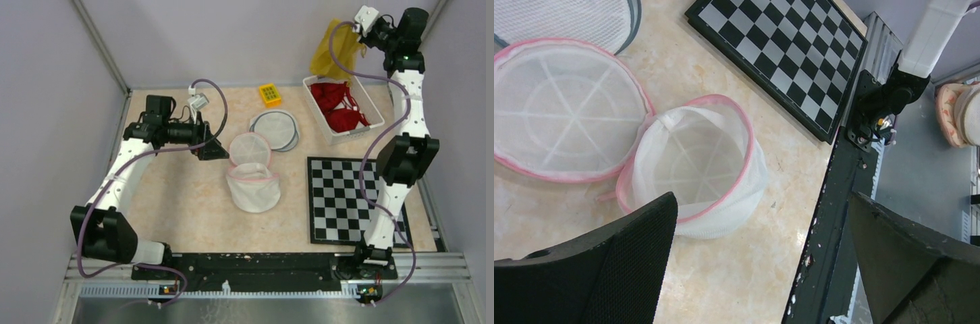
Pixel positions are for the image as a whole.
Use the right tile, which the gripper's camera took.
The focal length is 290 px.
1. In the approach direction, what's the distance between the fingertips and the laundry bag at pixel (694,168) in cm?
approximately 16.3 cm
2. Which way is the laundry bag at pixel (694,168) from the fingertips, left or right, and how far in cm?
9.1 cm to the left
